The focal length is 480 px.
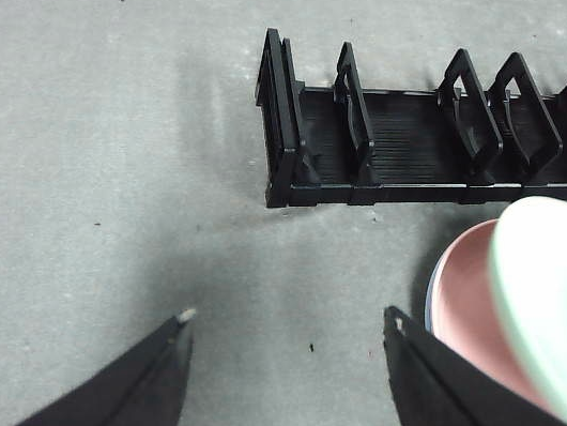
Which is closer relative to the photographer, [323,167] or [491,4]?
[323,167]

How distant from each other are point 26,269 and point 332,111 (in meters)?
0.28

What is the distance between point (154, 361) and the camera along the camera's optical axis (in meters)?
0.10

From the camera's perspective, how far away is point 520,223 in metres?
0.33

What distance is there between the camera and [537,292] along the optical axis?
1.011 feet

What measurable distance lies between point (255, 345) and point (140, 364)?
10.02 inches

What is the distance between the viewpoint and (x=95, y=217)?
0.36m

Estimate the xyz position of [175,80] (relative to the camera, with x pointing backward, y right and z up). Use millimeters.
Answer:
(-440, -97, 120)

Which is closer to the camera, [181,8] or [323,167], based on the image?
[323,167]

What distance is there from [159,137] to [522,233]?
0.29 metres

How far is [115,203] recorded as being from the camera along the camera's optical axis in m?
0.37

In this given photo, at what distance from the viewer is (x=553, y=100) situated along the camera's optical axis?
0.49 m

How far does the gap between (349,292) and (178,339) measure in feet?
0.91

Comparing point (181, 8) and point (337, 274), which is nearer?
point (337, 274)

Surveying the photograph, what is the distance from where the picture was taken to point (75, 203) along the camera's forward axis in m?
0.37

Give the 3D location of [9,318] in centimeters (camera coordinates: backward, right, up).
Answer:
(-32.2, -17.9, -6.9)

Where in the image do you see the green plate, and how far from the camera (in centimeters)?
[565,314], 30.9 centimeters

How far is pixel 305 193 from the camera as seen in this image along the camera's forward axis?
385mm
